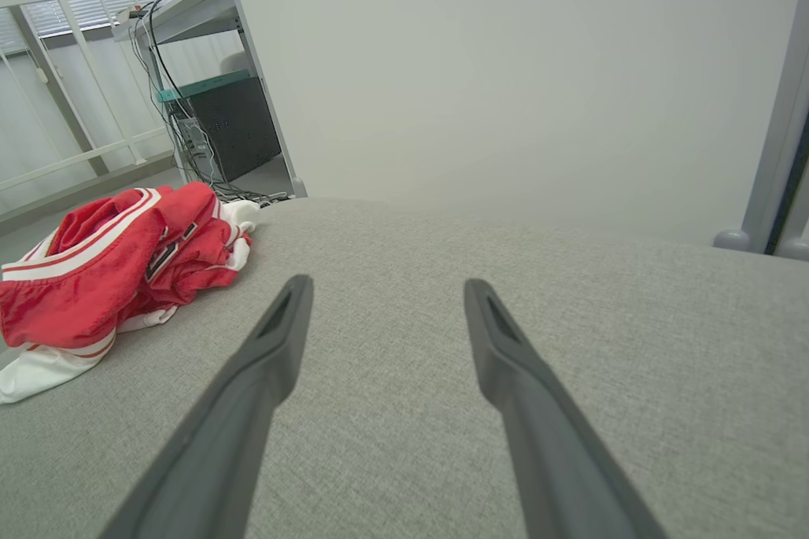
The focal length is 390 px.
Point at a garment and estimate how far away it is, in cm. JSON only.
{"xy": [112, 272], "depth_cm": 30.3}
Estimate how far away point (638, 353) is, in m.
0.210
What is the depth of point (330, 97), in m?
0.861
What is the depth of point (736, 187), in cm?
47.7
